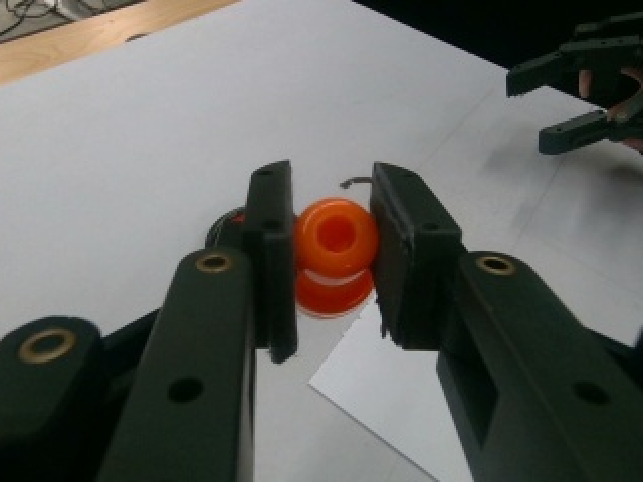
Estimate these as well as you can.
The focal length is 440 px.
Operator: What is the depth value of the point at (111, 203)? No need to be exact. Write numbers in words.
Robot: Twenty-seven centimetres.
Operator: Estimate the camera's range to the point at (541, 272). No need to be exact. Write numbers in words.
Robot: Thirty centimetres.
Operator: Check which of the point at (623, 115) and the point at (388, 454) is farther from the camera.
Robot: The point at (623, 115).
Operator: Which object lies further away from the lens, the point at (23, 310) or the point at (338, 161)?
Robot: The point at (338, 161).
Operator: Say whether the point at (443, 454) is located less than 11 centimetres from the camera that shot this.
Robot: No.
